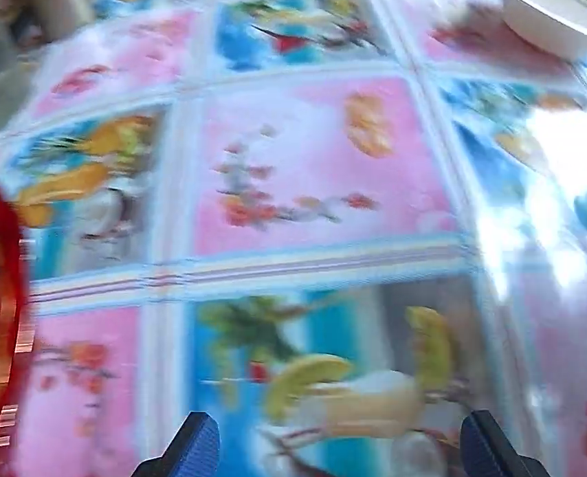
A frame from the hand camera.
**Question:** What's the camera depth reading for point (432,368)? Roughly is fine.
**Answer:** 0.16 m

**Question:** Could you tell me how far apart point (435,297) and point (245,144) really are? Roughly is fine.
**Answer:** 0.13 m

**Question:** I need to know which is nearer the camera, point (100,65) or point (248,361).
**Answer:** Point (248,361)

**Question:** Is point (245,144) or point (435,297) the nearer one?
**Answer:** Point (435,297)

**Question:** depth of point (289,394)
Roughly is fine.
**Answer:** 0.15 m

